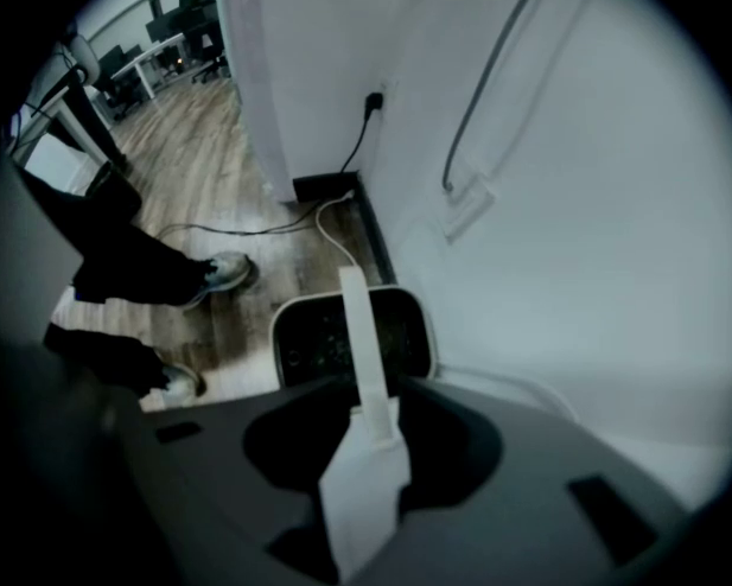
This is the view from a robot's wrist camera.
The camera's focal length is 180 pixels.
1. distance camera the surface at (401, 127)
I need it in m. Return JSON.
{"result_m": 0.232}
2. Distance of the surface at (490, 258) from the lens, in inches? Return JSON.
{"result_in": 6.2}
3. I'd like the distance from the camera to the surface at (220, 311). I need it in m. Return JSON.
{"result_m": 0.440}
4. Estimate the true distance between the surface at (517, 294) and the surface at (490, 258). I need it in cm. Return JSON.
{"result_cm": 4.6}
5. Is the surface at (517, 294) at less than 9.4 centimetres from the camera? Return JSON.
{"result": false}
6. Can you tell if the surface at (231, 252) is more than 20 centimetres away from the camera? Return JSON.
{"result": true}
